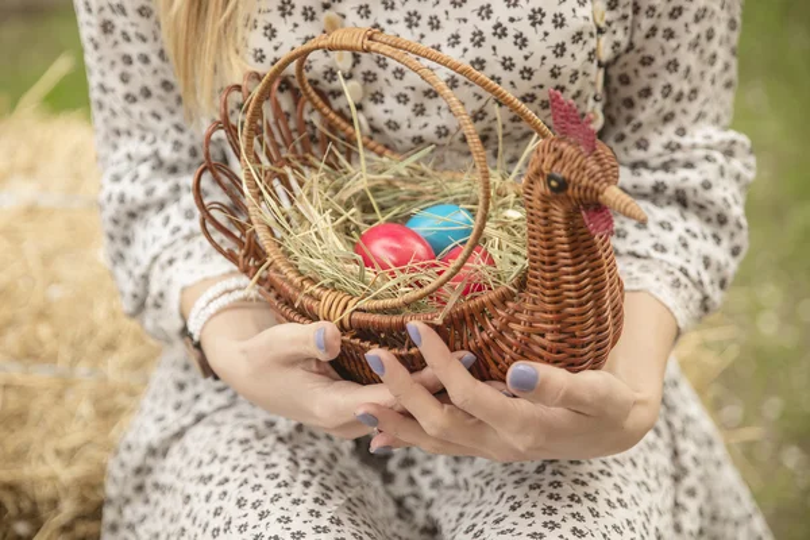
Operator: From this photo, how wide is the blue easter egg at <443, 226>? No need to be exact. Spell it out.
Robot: Forty-four millimetres.
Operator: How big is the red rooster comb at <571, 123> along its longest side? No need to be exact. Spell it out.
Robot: Thirty-nine millimetres.
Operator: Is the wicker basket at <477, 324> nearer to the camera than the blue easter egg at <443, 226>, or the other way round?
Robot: The wicker basket.
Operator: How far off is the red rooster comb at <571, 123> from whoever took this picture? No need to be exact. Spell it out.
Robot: Seven hundred six millimetres.
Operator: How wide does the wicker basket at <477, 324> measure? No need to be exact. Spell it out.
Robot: Two hundred forty-eight millimetres.
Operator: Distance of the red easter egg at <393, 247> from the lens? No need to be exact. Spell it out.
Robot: Eight hundred forty millimetres.
